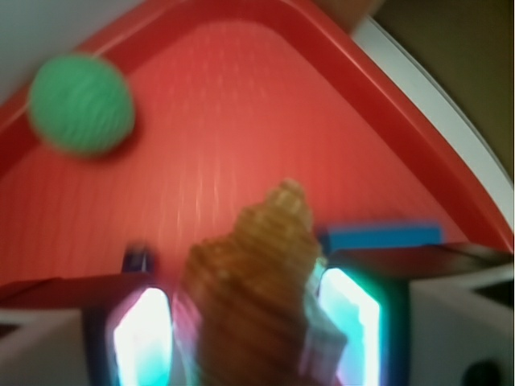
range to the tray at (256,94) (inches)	5.5
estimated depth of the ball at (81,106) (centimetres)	9.6
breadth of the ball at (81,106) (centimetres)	3.9
